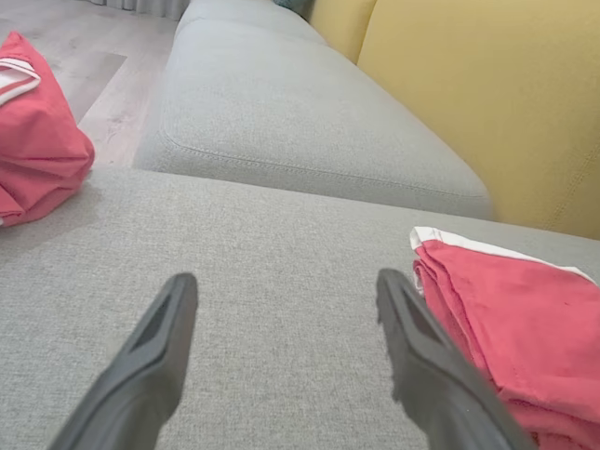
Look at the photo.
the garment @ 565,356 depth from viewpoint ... 25 cm
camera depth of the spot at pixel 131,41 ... 257 cm
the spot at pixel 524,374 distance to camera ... 22 cm
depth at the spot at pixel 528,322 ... 27 cm
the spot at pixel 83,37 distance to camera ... 236 cm
